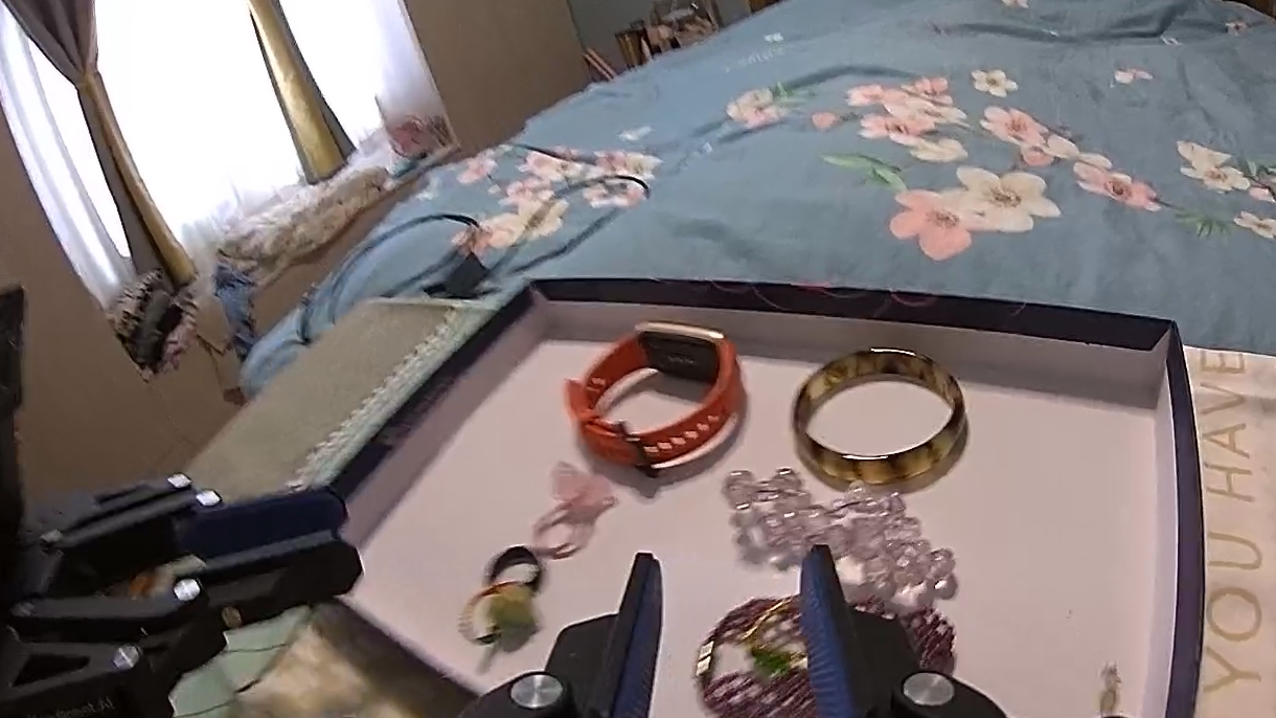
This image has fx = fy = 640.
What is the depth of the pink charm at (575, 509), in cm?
23.5
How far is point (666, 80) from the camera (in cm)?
114.9
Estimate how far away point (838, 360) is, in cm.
24.3
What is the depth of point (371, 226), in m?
1.971
